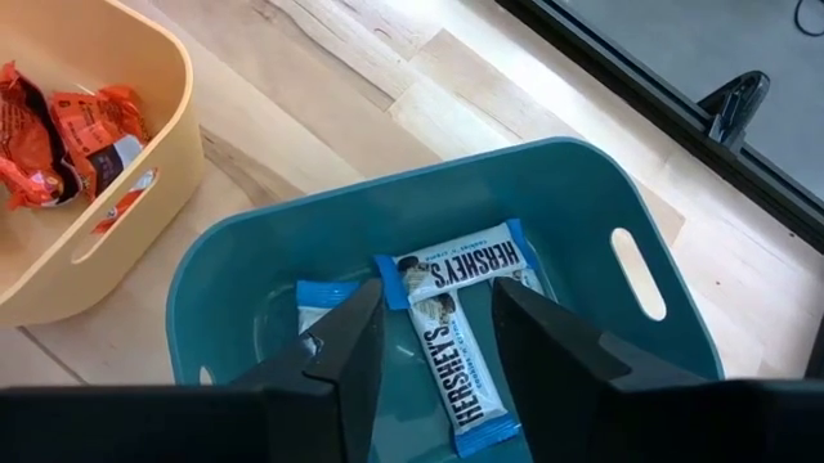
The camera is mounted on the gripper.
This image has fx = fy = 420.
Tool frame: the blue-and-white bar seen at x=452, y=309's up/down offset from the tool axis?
down 6.6cm
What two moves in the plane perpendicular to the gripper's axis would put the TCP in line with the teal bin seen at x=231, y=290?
left 8.8cm / down 3.3cm
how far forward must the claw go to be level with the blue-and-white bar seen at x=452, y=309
10.4cm
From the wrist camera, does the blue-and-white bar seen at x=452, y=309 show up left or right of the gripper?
right
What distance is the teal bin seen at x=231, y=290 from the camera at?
18.3cm
